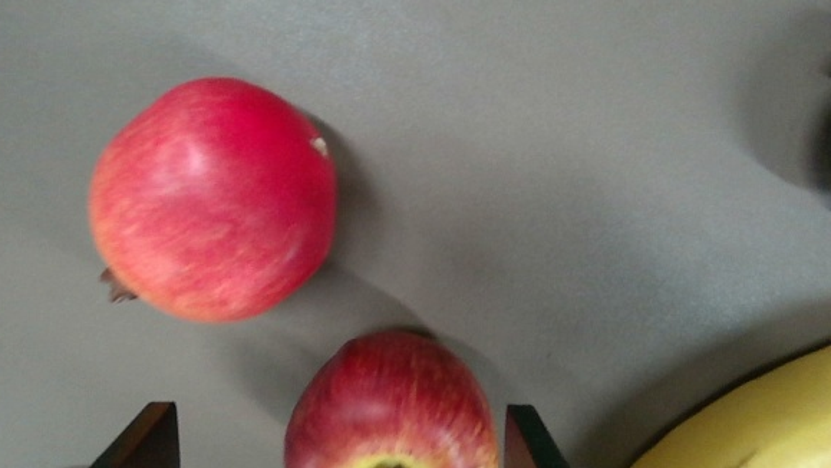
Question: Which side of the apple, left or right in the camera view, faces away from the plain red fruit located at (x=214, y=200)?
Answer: right

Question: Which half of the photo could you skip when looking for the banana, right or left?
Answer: left

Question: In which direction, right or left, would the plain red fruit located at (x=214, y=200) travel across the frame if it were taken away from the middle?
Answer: left

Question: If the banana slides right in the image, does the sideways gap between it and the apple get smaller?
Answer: no

